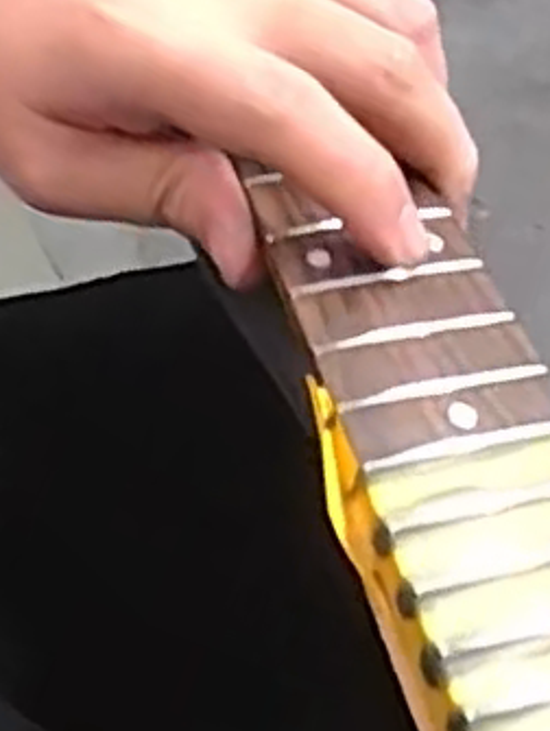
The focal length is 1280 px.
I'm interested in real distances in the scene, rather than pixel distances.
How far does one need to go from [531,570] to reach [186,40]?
0.141 metres

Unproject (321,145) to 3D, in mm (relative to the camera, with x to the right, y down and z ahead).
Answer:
(10, -50, 284)

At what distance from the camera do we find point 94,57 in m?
0.301

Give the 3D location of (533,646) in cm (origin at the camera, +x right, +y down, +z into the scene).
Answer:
(4.9, 5.3, 24.5)

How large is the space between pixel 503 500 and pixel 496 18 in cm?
23.1

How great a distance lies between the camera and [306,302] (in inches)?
11.79

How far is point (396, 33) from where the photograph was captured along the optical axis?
317 millimetres

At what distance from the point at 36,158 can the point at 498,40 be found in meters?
0.183

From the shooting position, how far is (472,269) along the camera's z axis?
1.017ft

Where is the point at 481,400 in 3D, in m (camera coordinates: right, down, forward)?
(0.046, 0.008, 0.283)

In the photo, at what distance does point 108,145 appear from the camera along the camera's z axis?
32.5 centimetres

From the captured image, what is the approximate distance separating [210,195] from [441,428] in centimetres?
8.8

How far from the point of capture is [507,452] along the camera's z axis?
0.902 ft

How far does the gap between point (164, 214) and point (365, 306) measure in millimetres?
66

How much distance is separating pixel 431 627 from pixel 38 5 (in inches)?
7.06

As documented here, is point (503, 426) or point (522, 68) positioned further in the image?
point (522, 68)

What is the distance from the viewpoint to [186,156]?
32.6cm

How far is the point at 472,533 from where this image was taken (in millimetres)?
261

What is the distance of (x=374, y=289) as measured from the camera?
302mm
